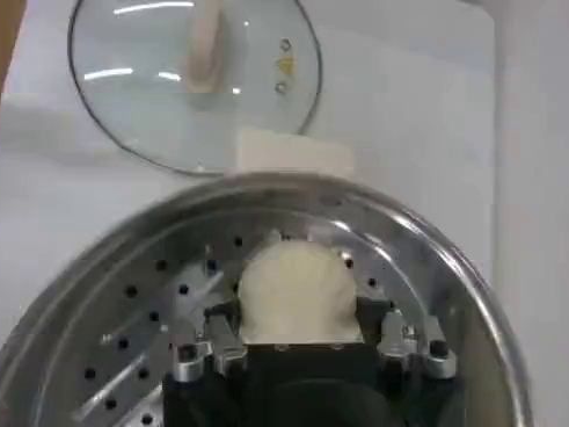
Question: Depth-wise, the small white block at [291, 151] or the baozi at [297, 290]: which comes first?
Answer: baozi

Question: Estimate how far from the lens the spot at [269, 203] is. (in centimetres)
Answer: 24.8

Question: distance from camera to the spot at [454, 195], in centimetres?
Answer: 48.4

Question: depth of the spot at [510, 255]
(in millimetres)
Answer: 471

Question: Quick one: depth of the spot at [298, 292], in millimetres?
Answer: 192

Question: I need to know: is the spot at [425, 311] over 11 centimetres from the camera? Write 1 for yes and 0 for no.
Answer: 1

